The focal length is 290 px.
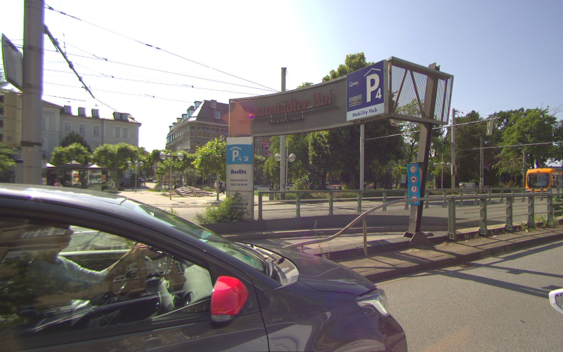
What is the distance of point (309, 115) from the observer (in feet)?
25.8

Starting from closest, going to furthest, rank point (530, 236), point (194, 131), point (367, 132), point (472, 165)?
1. point (530, 236)
2. point (367, 132)
3. point (472, 165)
4. point (194, 131)

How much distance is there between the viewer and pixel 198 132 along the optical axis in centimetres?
7217

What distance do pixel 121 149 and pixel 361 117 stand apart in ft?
148

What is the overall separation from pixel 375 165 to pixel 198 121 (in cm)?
4391

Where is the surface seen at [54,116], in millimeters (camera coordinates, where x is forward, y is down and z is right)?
(56417, -11527, -44691)

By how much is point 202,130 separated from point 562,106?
74.8m

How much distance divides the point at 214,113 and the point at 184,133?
9249mm

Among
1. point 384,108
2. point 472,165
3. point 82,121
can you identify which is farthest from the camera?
point 82,121

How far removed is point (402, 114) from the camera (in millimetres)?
6288

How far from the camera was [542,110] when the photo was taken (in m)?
57.4

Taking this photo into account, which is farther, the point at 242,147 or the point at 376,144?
the point at 376,144

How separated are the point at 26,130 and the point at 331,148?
2583 centimetres

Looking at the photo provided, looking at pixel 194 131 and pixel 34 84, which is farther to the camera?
pixel 194 131

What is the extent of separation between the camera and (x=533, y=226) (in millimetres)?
9318

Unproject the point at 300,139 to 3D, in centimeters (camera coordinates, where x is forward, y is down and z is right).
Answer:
(4776, -616, 276)

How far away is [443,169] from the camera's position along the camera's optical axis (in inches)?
1721

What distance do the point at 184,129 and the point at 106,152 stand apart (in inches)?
1305

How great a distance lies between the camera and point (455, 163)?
4209 cm

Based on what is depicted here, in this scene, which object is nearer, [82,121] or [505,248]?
[505,248]

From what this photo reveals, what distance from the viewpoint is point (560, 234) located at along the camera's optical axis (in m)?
8.66

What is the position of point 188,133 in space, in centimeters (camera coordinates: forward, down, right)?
(7209, -1065, -2377)

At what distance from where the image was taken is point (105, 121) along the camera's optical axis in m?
61.8
